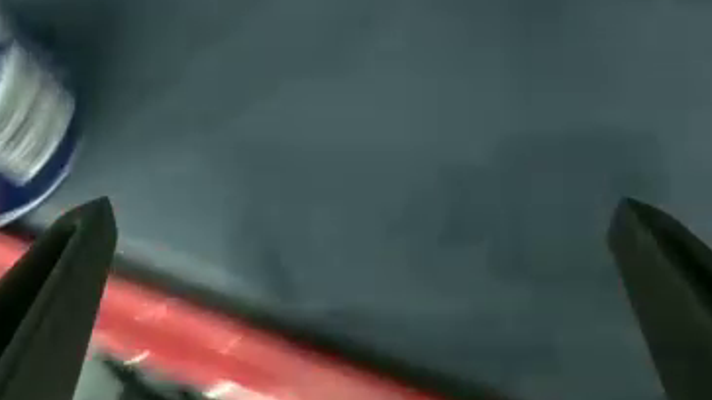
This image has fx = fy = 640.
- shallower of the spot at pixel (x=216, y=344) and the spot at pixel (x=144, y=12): the spot at pixel (x=216, y=344)
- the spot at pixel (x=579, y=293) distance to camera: 7in
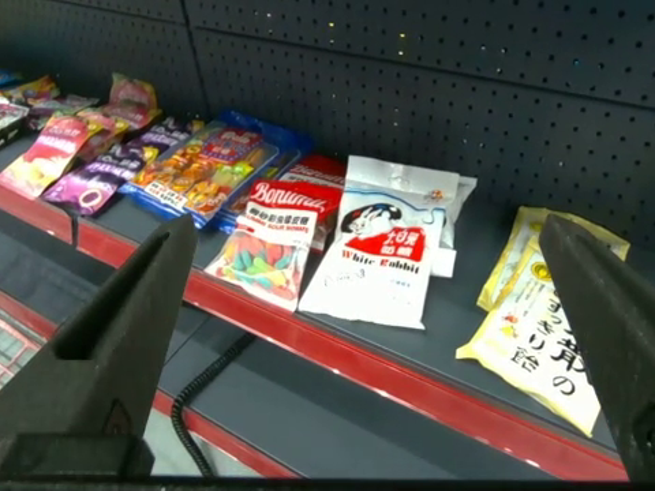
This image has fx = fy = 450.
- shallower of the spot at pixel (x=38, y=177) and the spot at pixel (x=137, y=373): the spot at pixel (x=137, y=373)
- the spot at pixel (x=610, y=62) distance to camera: 18in
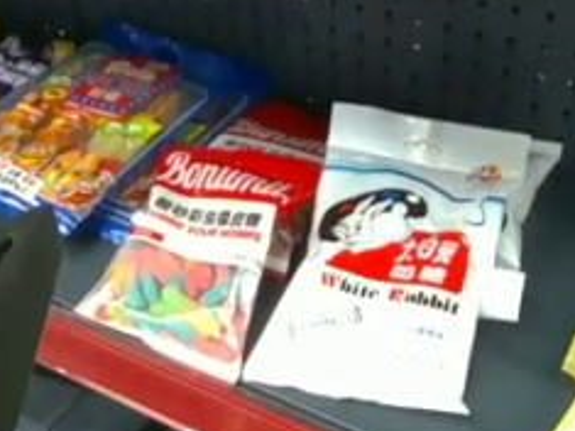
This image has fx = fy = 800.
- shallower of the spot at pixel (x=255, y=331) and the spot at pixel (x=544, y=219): the spot at pixel (x=255, y=331)
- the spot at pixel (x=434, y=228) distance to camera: 20in
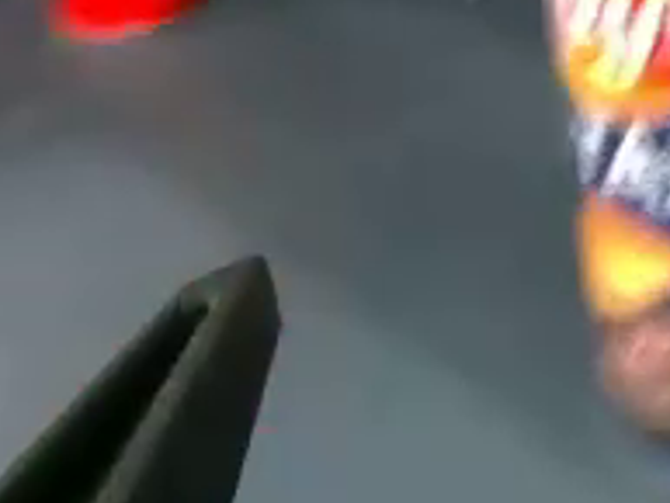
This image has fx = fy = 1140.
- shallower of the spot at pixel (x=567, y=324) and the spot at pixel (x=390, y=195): the spot at pixel (x=567, y=324)
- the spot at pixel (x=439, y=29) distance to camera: 21in
